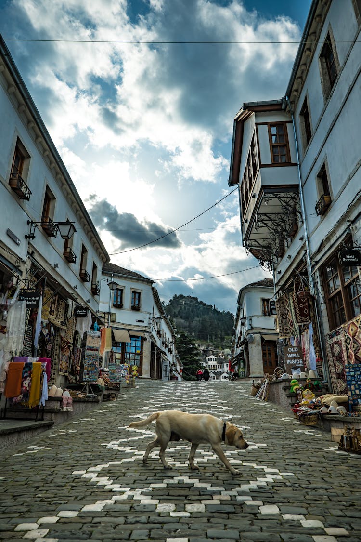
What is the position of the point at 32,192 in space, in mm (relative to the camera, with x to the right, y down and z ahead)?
(-4845, -2561, 12273)

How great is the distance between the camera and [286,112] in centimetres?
1623

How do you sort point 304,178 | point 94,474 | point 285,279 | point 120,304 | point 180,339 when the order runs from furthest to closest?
point 180,339 > point 120,304 > point 285,279 > point 304,178 > point 94,474

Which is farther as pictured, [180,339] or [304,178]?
[180,339]

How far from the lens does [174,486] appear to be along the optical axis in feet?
14.8

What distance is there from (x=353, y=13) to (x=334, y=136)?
3169 millimetres

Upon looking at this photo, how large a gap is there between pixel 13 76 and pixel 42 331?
309 inches

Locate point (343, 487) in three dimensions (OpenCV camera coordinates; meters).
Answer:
(1.99, 2.64, 4.55)

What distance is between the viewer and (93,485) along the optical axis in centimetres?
462

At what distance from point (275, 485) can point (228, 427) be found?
0.91m

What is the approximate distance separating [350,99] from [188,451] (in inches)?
393

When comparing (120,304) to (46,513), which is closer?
(46,513)

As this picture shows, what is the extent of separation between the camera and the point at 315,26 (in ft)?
41.4

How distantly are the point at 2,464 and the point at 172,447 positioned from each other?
2.90 meters

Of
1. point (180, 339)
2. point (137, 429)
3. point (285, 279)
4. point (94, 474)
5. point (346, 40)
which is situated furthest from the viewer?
point (180, 339)

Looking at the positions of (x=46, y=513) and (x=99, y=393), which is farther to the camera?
(x=99, y=393)

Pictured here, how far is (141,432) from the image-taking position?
8.26 metres

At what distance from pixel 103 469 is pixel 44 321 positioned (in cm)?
801

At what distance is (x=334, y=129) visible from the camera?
11664 mm

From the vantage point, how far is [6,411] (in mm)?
9500

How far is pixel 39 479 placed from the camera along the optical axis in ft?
16.5

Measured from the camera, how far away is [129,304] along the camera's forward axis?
33.8m

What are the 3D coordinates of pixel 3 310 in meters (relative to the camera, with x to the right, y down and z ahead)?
(-4.56, 1.03, 9.61)
